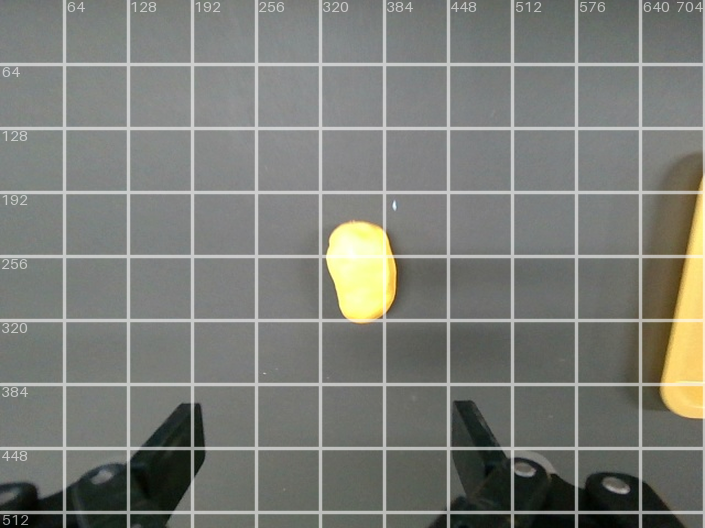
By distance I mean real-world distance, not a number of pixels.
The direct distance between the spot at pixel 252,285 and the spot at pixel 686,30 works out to 45.2 centimeters.
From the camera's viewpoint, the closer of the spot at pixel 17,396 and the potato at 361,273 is the potato at 361,273.
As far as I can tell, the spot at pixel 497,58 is 37.5 centimeters from the camera.
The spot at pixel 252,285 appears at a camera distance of 42.9 centimeters.
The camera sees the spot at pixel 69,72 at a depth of 38.6 centimeters.
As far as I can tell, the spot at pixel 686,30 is 36.7 centimeters from the camera.
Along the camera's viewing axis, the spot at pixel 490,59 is 37.6 centimeters out.
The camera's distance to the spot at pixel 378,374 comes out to 44.8 centimeters.
